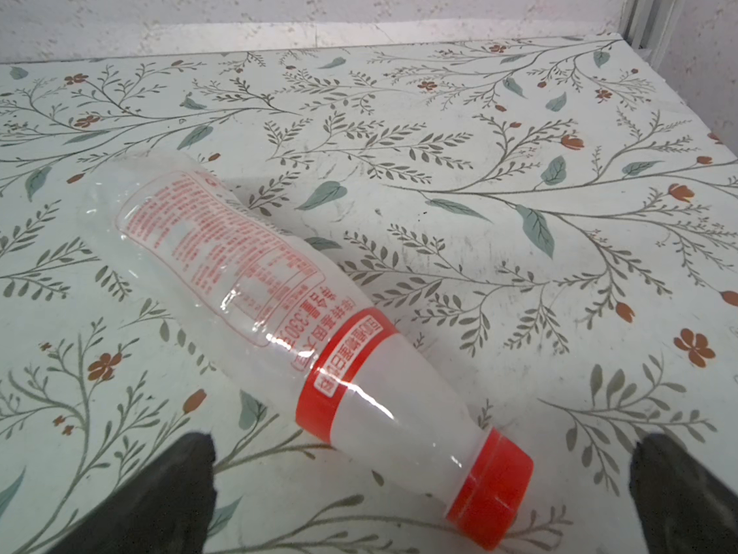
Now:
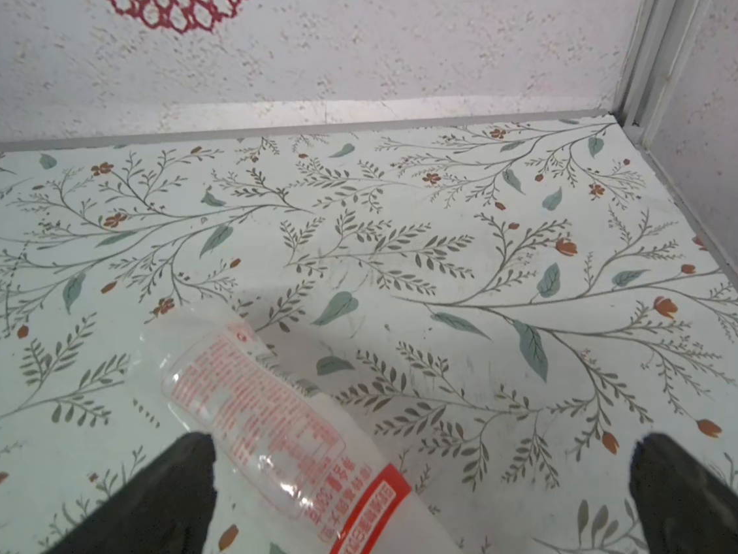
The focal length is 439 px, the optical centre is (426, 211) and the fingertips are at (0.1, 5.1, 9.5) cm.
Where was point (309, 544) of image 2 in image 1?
[283, 379]
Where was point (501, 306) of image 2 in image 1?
[502, 192]
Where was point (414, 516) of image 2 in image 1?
[403, 354]
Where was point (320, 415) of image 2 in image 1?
[298, 250]
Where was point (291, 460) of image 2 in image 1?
[261, 286]
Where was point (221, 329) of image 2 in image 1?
[186, 171]
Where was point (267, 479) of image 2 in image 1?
[232, 307]
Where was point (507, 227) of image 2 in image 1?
[508, 125]
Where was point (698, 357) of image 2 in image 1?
[719, 236]
